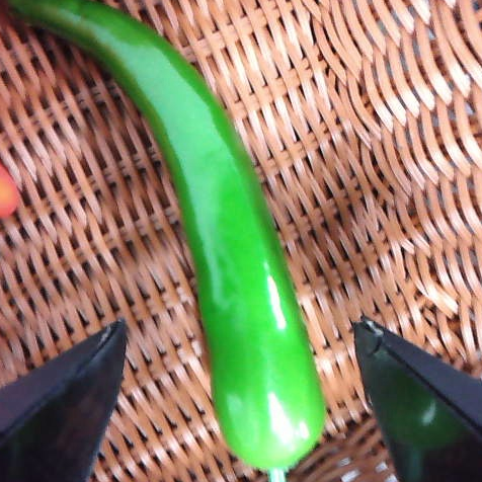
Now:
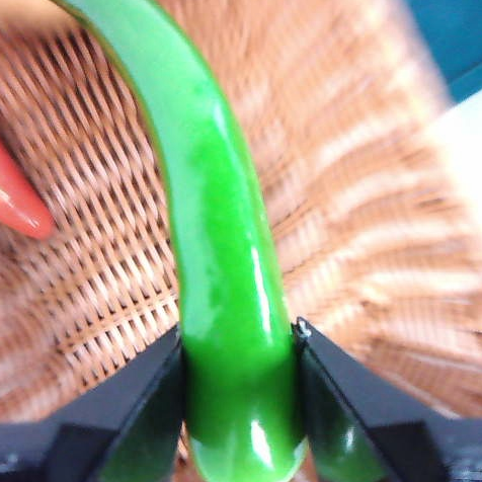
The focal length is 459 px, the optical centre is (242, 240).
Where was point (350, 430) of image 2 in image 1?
on the gripper
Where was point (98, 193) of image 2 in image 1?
[83, 154]
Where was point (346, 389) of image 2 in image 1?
on the gripper
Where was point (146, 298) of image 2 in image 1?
[150, 299]
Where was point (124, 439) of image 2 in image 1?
on the gripper
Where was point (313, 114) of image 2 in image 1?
[405, 44]
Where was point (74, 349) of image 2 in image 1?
hidden
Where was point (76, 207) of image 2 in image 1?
[52, 172]
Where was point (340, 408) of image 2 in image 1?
on the gripper
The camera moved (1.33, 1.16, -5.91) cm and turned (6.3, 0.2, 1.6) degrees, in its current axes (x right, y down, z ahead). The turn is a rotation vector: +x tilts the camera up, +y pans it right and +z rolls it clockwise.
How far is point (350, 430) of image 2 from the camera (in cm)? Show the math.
In image 1: it moves with the camera, so can't triangulate
Depth ≈ 8.2 cm
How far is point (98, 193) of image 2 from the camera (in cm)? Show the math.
In image 1: (83, 154)
Lens distortion: small
Without the rotation = (83, 154) rotated by (-6.3, -0.2, -1.6) degrees = (82, 210)
Parallax in y = 210 − 193 = 17 px
Pixels from centre = 210 − 240 = -30 px
Depth = (focal length × move down − pixels from centre × move ahead) ÷ parallax = (459 × 1.16 − (-30) × (-5.91)) ÷ 17 = (532.44 − 177.3) ÷ 17 = 355.14 ÷ 17 = 20.9 cm
